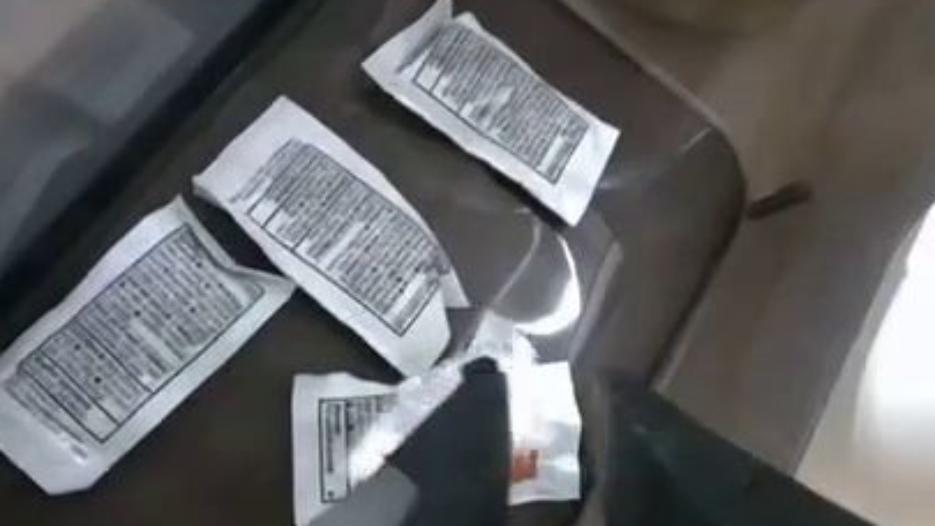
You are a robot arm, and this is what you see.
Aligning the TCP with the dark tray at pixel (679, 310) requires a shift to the right.
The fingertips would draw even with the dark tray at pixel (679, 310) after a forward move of 8.0 centimeters.
